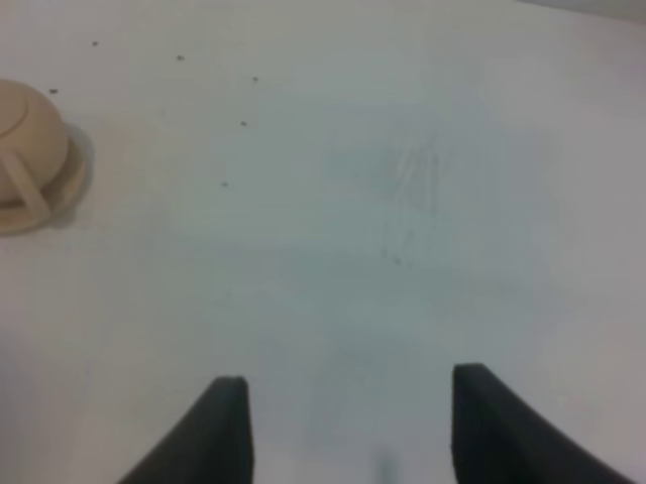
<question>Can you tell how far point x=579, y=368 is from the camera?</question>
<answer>410 mm</answer>
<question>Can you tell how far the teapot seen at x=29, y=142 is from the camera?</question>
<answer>406 mm</answer>
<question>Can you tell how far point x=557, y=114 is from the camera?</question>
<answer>587 mm</answer>
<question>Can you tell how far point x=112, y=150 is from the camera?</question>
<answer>495 mm</answer>
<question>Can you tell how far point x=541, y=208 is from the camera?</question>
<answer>504 mm</answer>
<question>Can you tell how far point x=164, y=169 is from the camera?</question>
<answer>487 mm</answer>
